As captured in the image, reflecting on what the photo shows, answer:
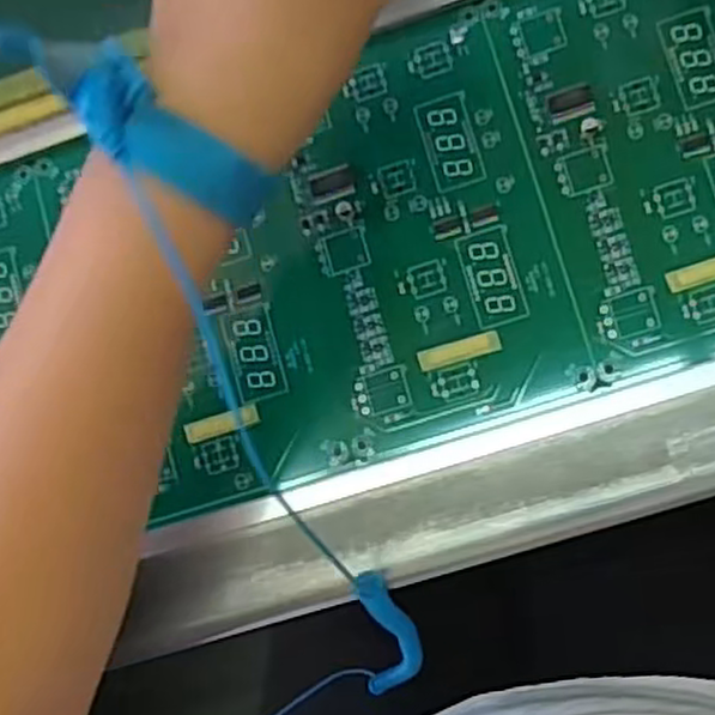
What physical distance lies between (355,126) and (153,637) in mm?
223

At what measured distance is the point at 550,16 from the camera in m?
0.381

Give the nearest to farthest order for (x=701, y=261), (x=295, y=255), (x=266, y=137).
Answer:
(x=266, y=137), (x=701, y=261), (x=295, y=255)

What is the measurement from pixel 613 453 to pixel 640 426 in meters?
0.014

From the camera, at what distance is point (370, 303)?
370mm

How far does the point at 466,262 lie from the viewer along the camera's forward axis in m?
0.364

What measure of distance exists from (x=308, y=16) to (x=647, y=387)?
7.05 inches

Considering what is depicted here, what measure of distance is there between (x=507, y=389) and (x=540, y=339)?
0.079 feet

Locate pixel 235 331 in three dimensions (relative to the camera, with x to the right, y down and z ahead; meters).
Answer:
(-0.050, -0.010, 0.379)

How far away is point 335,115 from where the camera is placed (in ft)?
1.280

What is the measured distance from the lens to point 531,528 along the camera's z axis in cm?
33.1

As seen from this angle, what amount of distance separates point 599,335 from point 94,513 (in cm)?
20.0

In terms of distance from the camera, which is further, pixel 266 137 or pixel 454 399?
pixel 454 399

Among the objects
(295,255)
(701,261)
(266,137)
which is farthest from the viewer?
(295,255)

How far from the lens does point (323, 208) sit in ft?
1.252

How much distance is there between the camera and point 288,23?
26.3 centimetres

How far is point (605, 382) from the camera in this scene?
343 mm

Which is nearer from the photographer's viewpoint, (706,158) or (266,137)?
(266,137)

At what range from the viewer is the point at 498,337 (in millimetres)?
356

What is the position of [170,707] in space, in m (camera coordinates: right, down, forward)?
(-0.113, 0.214, 0.535)

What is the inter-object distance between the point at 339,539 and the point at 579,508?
0.302 ft

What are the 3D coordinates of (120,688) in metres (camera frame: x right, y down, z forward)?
(-0.139, 0.196, 0.521)
